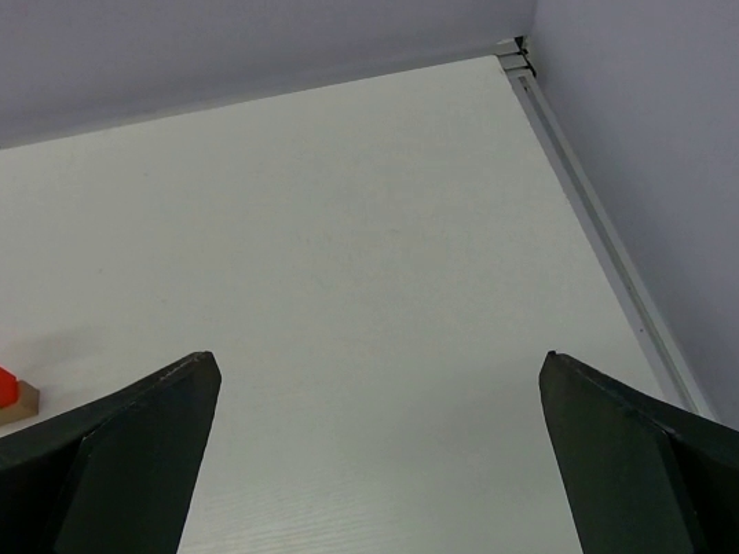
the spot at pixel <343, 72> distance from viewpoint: 70 cm
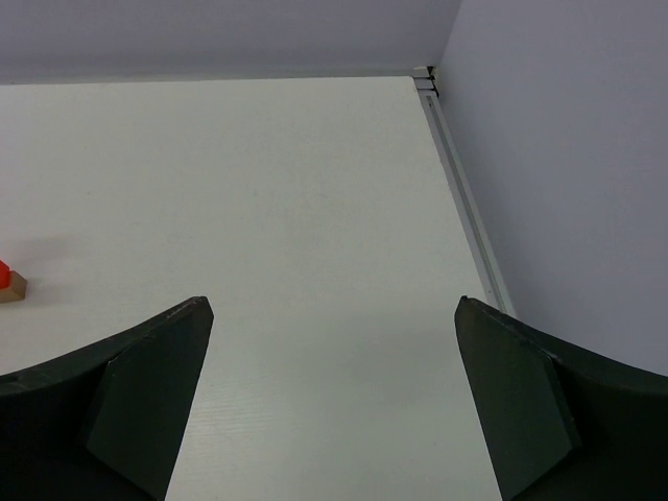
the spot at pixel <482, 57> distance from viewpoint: 56 cm
